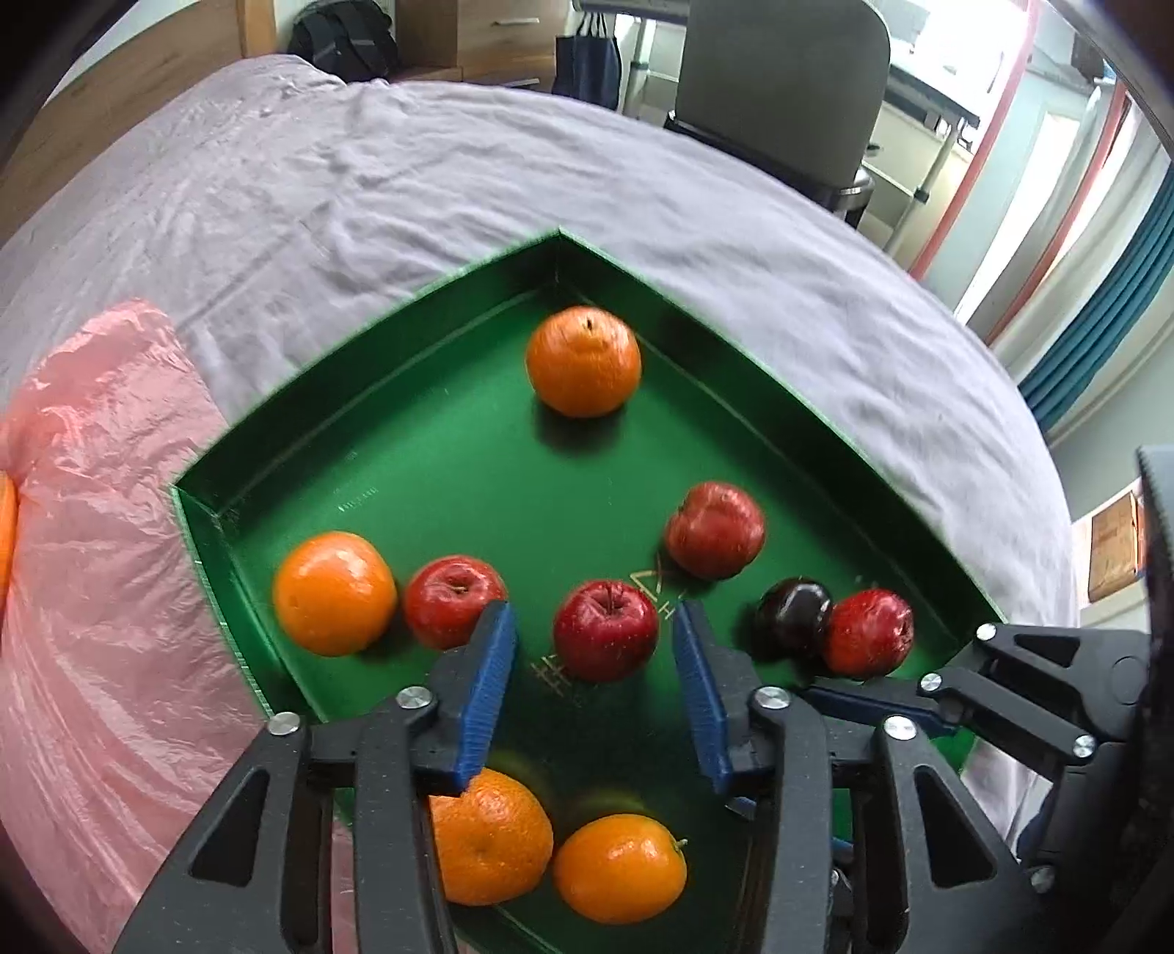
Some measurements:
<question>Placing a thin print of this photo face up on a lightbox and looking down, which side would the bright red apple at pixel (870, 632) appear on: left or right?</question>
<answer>right</answer>
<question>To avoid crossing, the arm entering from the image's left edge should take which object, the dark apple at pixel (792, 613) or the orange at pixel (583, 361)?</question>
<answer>the orange</answer>
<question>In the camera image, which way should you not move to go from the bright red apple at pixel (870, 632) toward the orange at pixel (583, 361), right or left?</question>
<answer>right</answer>
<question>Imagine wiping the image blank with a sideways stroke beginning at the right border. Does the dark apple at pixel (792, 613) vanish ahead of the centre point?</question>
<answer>yes</answer>
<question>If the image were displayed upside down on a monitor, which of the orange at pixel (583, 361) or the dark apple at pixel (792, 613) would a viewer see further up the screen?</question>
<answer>the dark apple</answer>
